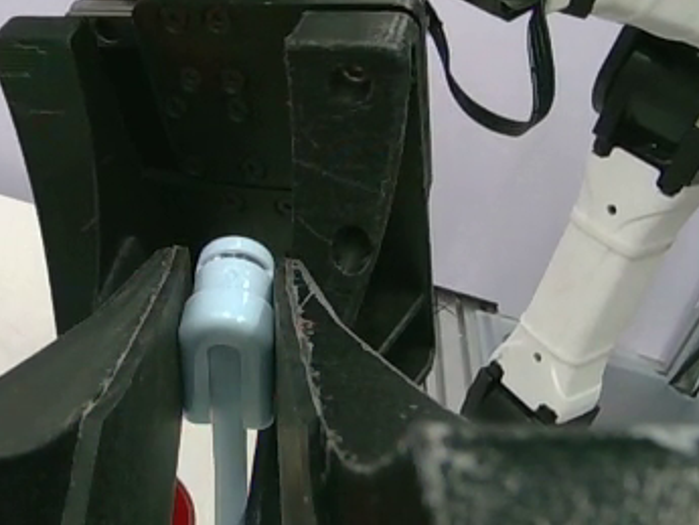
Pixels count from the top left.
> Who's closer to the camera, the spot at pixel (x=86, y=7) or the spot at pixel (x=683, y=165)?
the spot at pixel (x=86, y=7)
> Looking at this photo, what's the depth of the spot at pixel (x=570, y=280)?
roughly 55.7 cm
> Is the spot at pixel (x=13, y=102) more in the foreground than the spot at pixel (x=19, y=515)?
no
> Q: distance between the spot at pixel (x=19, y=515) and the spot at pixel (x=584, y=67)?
roughly 81.8 cm
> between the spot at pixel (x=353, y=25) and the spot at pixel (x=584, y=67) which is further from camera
the spot at pixel (x=584, y=67)
